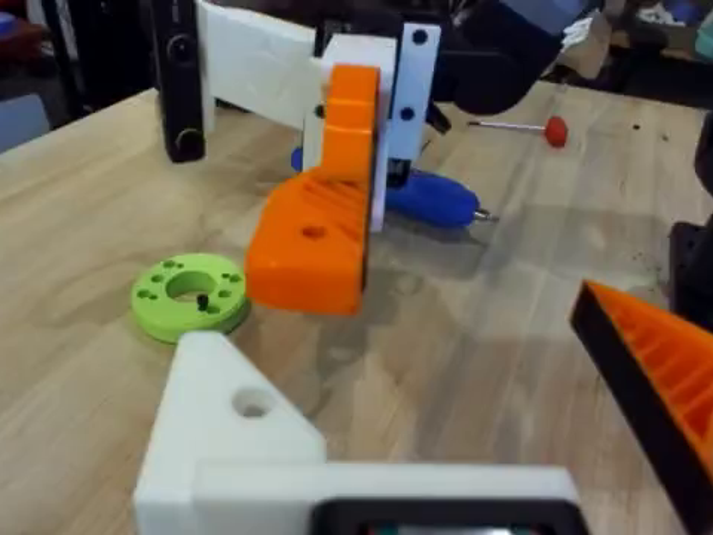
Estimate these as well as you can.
Can you tell how far the blue screwdriver near column 431, row 196 is from the camera?
A. 512 mm
B. 272 mm
Answer:
A.
what depth is the bare white holder near column 230, row 433 at
A. 111 mm
B. 193 mm
Answer:
A.
the depth at the spot at column 476, row 146?
A. 691 mm
B. 401 mm
C. 233 mm
Answer:
A.
Which has the larger depth value, the spot at column 425, row 257 or the spot at column 287, row 39?
A. the spot at column 287, row 39
B. the spot at column 425, row 257
Answer:
B.
Depth-wise, the spot at column 422, row 400 or the spot at column 124, row 135: which comes first?
A. the spot at column 422, row 400
B. the spot at column 124, row 135
Answer:
A.
Looking at this photo, is the spot at column 113, row 497 or the spot at column 281, row 286 farther from where the picture was taken?
A. the spot at column 113, row 497
B. the spot at column 281, row 286
Answer:
A.
